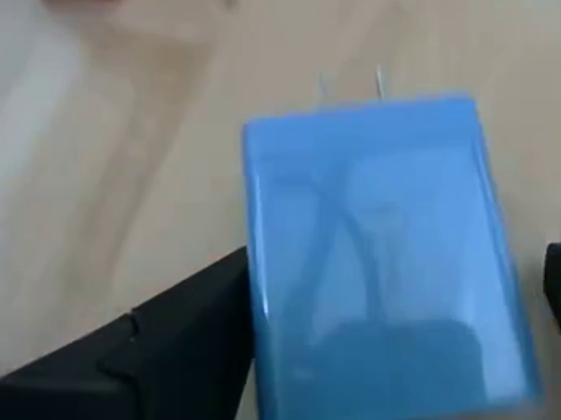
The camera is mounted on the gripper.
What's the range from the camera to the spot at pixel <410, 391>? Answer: 7.9 cm.
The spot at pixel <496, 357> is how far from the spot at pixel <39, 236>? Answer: 10.3 cm.
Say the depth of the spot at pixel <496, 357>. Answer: 7.9 cm.
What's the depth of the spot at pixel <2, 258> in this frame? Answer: 13.0 cm.
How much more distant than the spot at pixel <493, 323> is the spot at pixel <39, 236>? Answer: 5.0 cm.
